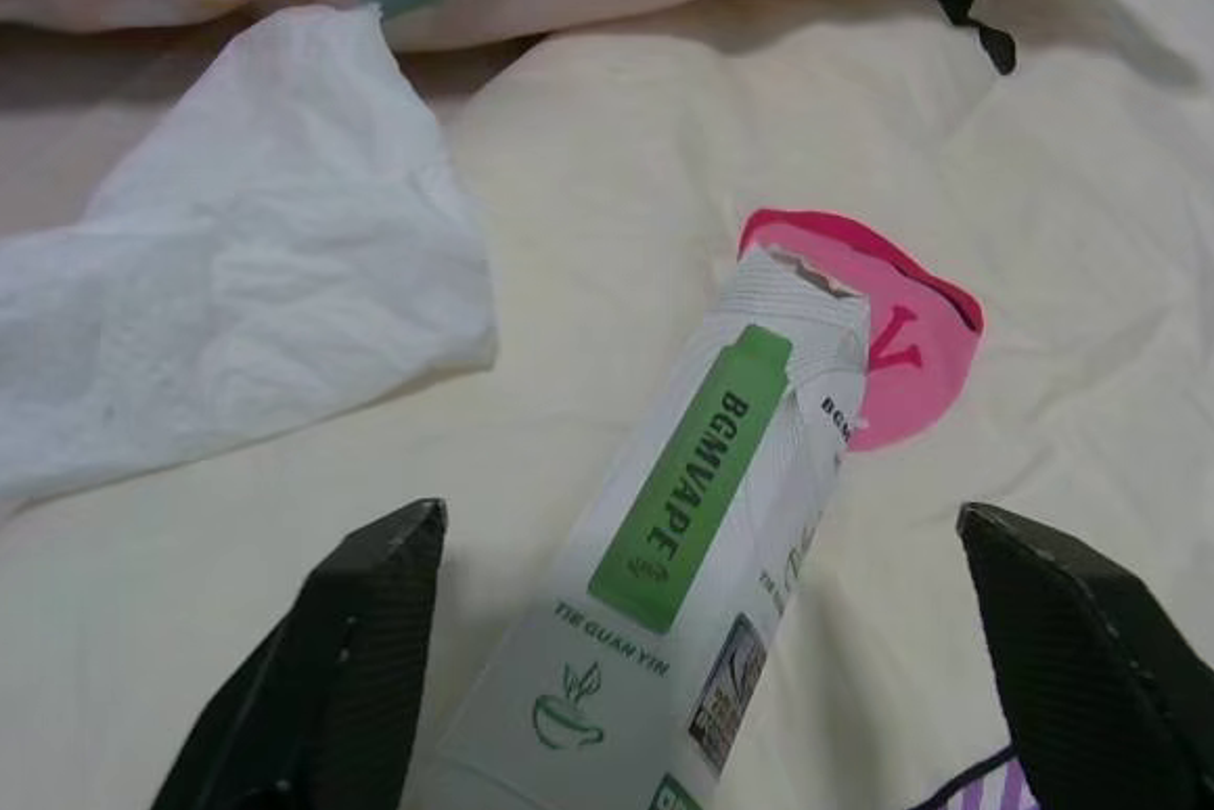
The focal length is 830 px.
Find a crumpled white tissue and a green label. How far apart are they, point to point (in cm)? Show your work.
Crumpled white tissue: at (218, 344), depth ≈ 14.9 cm
Green label: at (691, 480), depth ≈ 15.6 cm
Offset across the image ≈ 9.1 cm
Depth offset = 15.6 − 14.9 = 0.7 cm
Distance = √(offset across the image² + depth offset²) = √(9.1² + 0.7²) = 9.1 cm
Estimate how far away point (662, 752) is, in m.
0.13
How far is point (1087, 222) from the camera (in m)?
0.26
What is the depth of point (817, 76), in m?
0.25
